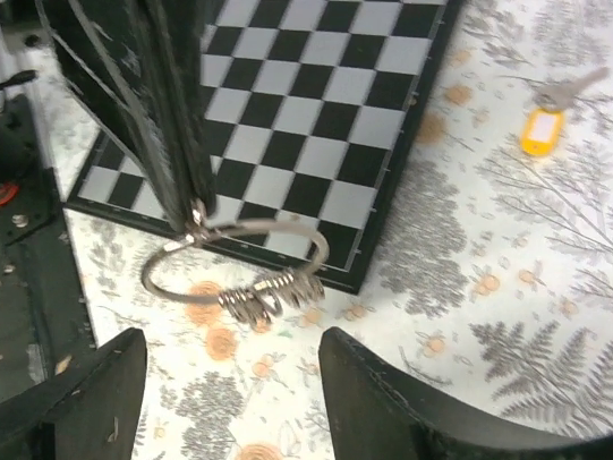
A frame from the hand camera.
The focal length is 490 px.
Input: how far till the fingertips are even with the silver key near <555, 95>
In millimetres, please.
Output: approximately 270 mm
Input: How much farther forward along the tool axis is the chessboard near <321, 67> than the fingertips? In millimetres, please.
Output: approximately 346 mm
Input: What's the horizontal offset of the silver key near <555, 95> from the tool tip in this view? In millimetres, please.
Output: 251 mm to the right
Input: How far is the chessboard near <321, 67> displaced sideways from the gripper fingers? In millimetres, please.
Output: 78 mm to the right
